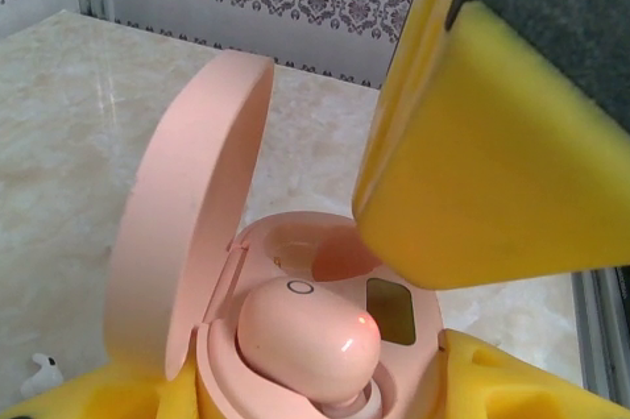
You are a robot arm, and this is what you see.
closer one (the desk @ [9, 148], the pink earbud)	pink earbud
the pink earbud estimated length (cm)	2
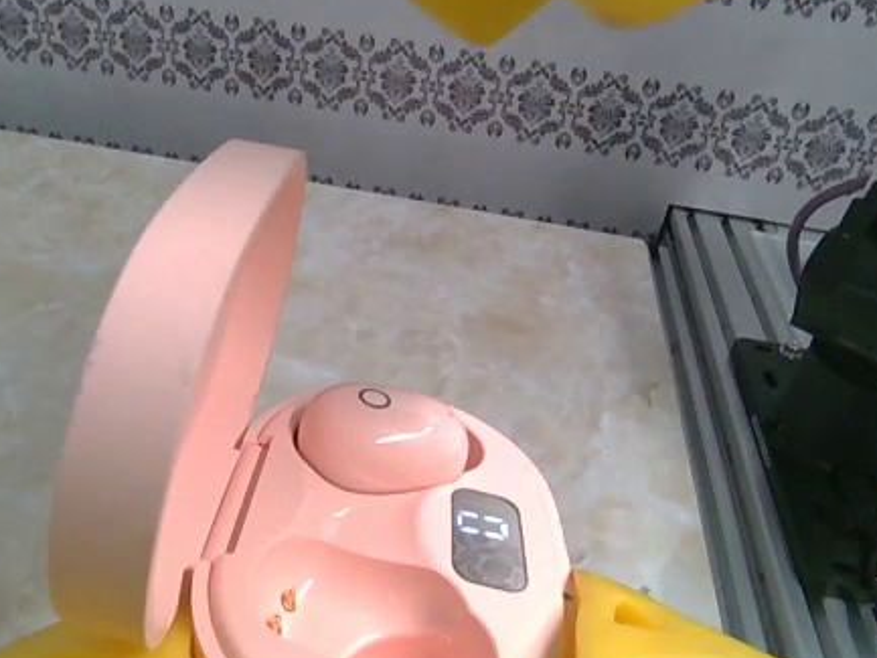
closer one (the pink earbud, the charging case)	charging case
